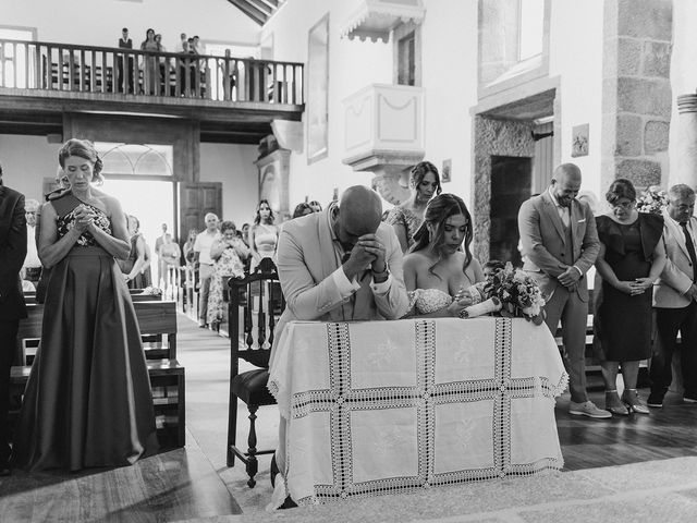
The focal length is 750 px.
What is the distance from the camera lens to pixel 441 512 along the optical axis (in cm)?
174

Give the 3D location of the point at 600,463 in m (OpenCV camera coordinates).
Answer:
(1.25, 1.00, 3.72)

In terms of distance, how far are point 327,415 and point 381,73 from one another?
31.7 ft

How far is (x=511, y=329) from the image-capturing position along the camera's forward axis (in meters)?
3.01

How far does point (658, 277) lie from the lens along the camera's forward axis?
498 cm

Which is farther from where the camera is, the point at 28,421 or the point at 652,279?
the point at 652,279

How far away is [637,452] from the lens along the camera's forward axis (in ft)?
12.9

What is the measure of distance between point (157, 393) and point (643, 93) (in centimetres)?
481

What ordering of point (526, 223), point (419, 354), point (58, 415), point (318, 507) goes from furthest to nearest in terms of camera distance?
1. point (526, 223)
2. point (58, 415)
3. point (419, 354)
4. point (318, 507)

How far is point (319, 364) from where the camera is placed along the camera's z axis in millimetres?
2658

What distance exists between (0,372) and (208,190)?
12348 millimetres

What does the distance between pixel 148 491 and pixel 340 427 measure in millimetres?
1132

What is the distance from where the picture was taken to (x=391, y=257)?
2.87 meters

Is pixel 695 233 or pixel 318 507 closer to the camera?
pixel 318 507

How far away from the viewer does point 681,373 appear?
5477 millimetres

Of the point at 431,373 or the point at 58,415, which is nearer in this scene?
the point at 431,373

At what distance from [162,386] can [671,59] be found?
5206 millimetres

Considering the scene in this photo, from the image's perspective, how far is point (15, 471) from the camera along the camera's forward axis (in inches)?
143

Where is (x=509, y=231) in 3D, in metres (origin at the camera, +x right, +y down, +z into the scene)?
(1.95, -0.36, 9.08)

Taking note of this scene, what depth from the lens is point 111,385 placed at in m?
3.69

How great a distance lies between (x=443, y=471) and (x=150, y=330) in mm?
2373

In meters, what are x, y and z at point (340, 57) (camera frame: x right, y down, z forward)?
(-0.15, -3.64, 13.34)

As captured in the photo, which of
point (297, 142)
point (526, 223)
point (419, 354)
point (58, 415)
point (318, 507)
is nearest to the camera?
point (318, 507)
